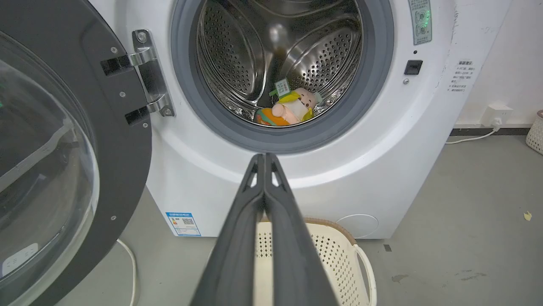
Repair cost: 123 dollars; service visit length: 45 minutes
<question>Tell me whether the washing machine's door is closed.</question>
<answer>No, the washing machine's door is open.</answer>
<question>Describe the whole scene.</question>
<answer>A white front-loading washing machine stands on a grey floor with its round door swung open to the left. A colourful plush item lies inside the metal drum. A dark gripper reaches in from the bottom of the view, above a cream basket with holes in it.</answer>
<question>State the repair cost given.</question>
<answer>123 dollars</answer>
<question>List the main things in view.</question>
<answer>Washing machine, plush toy, laundry baskets, gripper, power plug</answer>
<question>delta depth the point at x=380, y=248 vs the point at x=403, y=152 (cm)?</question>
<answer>Around 19.0 cm.</answer>
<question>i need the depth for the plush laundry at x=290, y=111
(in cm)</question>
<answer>Around 53.1 cm.</answer>
